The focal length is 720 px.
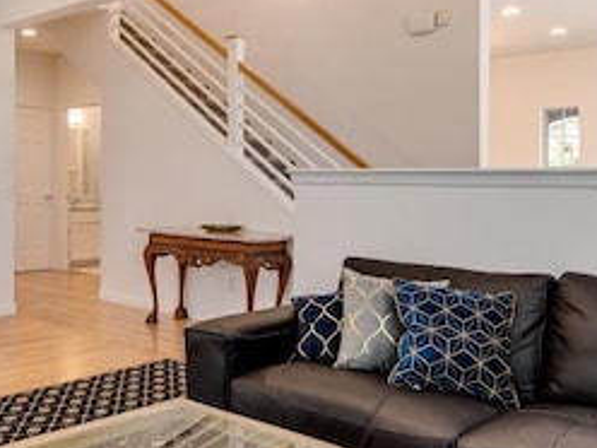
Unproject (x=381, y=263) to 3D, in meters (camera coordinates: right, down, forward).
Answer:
(0.34, 0.17, 3.41)

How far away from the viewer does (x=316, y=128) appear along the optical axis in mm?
6432

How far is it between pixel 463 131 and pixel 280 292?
1863 mm

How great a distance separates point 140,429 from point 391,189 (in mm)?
1874

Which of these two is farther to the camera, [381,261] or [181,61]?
[181,61]

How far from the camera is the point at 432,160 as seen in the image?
594cm

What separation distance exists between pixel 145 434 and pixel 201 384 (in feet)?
2.65

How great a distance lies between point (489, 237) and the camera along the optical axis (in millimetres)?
3354

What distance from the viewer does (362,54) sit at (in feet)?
20.5

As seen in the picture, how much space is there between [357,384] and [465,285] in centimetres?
64

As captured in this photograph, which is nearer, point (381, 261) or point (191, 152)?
point (381, 261)

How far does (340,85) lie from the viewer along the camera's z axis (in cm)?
638

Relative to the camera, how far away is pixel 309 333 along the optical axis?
10.2 feet

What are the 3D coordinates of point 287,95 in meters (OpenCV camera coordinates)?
(-0.13, -1.18, 6.68)

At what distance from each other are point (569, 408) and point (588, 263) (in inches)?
27.2

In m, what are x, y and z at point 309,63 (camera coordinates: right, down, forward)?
(0.06, -1.43, 6.54)

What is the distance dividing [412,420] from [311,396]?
0.37m

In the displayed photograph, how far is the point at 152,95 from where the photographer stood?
602cm

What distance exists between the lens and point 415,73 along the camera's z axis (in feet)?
19.6

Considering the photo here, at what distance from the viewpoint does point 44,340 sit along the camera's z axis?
484 cm
